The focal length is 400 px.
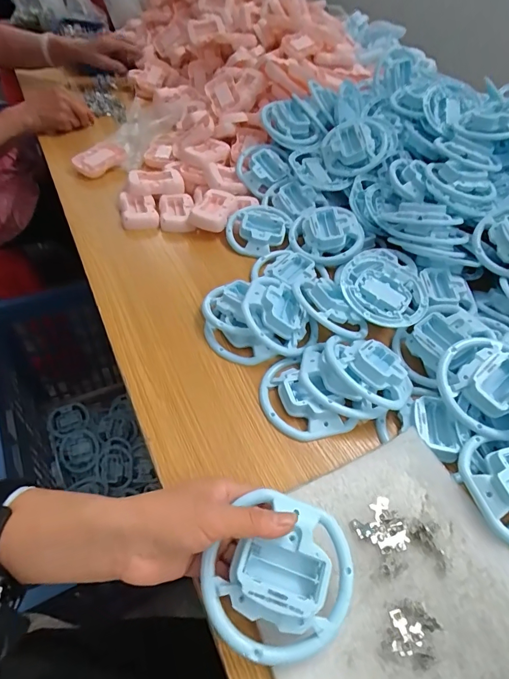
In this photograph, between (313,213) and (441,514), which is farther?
(313,213)

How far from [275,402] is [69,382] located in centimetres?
92.2

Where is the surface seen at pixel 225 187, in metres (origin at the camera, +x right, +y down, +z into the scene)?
(-0.046, -0.244, 0.637)

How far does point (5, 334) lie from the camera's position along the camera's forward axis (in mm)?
837

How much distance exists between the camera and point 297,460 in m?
0.37

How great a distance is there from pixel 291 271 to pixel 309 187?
0.17 meters

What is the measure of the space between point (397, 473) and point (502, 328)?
0.690 ft

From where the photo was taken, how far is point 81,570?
24.9cm

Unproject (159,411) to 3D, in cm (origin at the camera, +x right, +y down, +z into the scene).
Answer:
(-9.4, 7.1, 39.4)

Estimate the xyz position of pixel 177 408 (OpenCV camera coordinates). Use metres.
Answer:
(-0.076, 0.069, 0.398)

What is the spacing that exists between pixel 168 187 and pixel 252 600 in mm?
565

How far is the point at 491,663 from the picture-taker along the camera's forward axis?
275 mm

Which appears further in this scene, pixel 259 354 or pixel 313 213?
pixel 313 213

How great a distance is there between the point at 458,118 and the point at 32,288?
963 millimetres

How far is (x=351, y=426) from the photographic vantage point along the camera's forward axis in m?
0.40

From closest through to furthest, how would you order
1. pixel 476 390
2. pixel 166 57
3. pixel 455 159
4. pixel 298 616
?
1. pixel 298 616
2. pixel 476 390
3. pixel 455 159
4. pixel 166 57

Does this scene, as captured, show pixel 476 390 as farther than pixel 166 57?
No

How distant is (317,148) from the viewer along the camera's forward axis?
670 mm

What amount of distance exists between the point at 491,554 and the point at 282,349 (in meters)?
0.25

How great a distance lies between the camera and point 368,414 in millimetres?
387

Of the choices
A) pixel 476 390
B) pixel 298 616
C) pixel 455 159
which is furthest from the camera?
pixel 455 159

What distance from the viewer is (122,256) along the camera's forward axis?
55.7cm

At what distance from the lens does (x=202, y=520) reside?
9.95 inches
